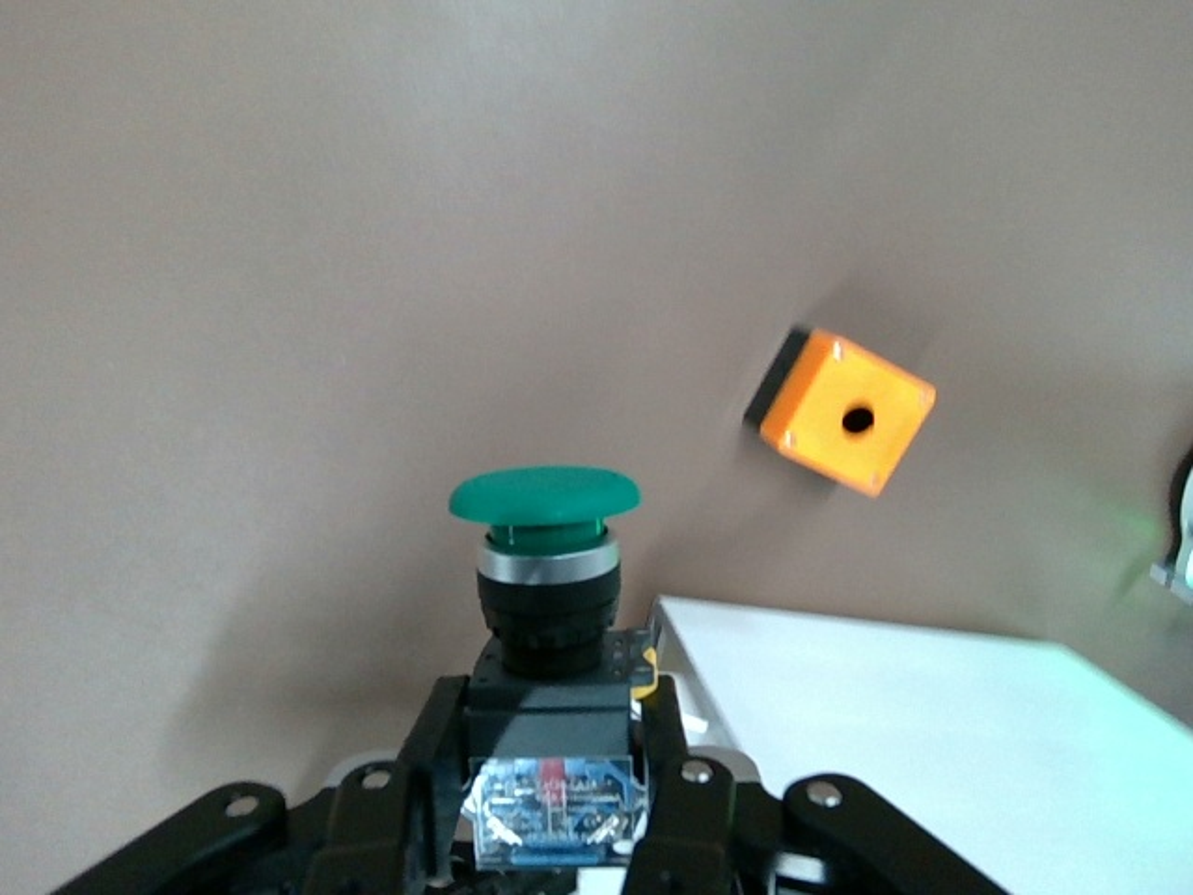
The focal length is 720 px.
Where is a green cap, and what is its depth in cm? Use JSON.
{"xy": [541, 511], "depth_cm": 13.9}
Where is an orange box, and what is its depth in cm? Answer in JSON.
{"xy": [834, 405], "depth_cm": 42.6}
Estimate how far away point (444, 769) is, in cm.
13.2
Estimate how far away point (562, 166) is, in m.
0.417
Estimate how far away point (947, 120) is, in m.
0.443
